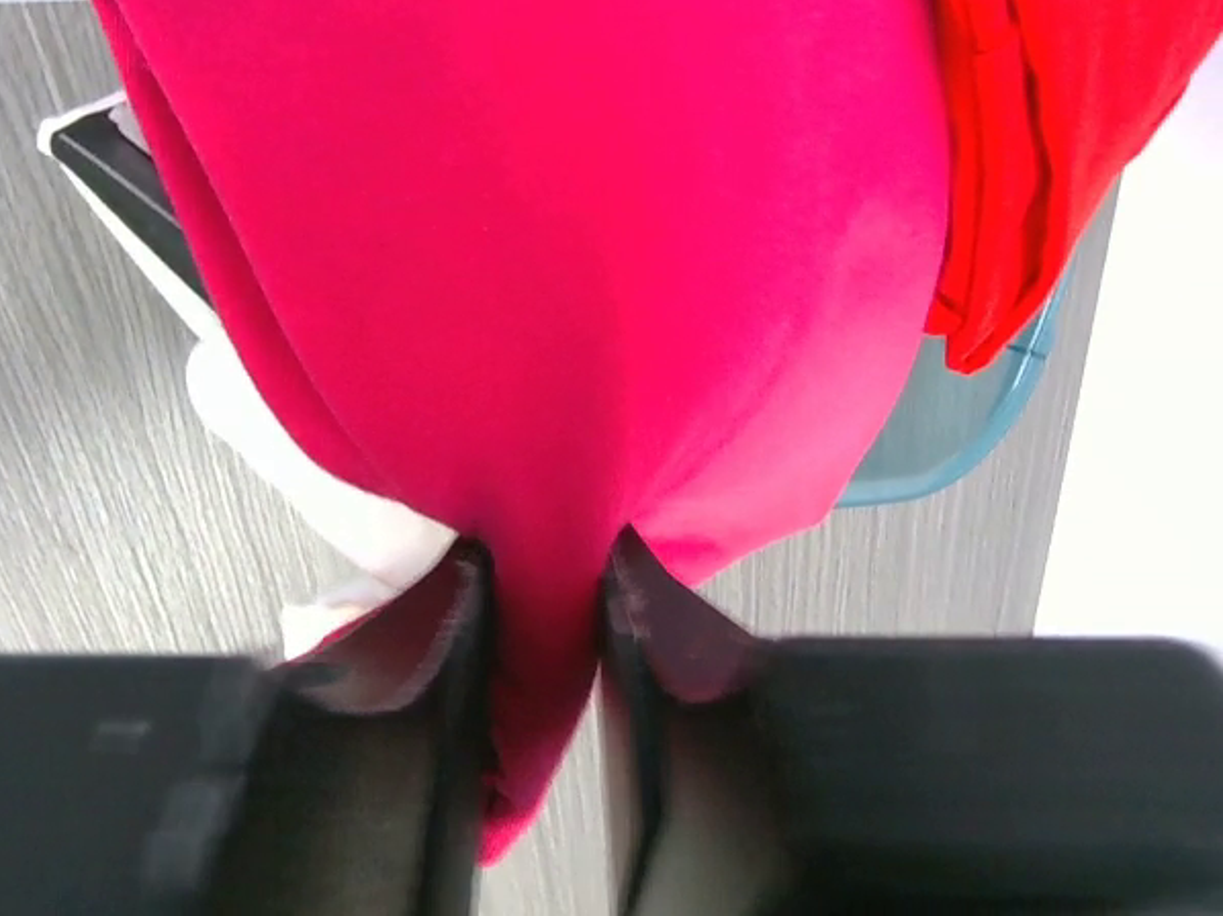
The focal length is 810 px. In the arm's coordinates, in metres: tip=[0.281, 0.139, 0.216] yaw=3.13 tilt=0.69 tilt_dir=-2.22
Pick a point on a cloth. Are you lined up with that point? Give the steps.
Cloth: pixel (565, 219)
Going straight down, the gripper lands at: (329, 323)
Error right in the picture ≈ 0.010 m
Error up in the picture ≈ 0.054 m
Picture right, in the arm's axes = (cos(yaw), sin(yaw)) = (cos(3.13), sin(3.13)) = (-1.000, 0.012)
Picture up, in the arm's axes = (-sin(yaw), cos(yaw)) = (-0.012, -1.000)
Move = error right * picture right + error up * picture up = 0.010 * (-1.000, 0.012) + 0.054 * (-0.012, -1.000) = (-0.011, -0.054) m
Target = tip + move = (0.281, 0.139) + (-0.011, -0.054) = (0.270, 0.085) m
Distance to move = sqrt((-0.011)^2 + (-0.054)^2) = 0.055 m
Lined up (within 0.02 m)? 0.055 >= 0.02, so no
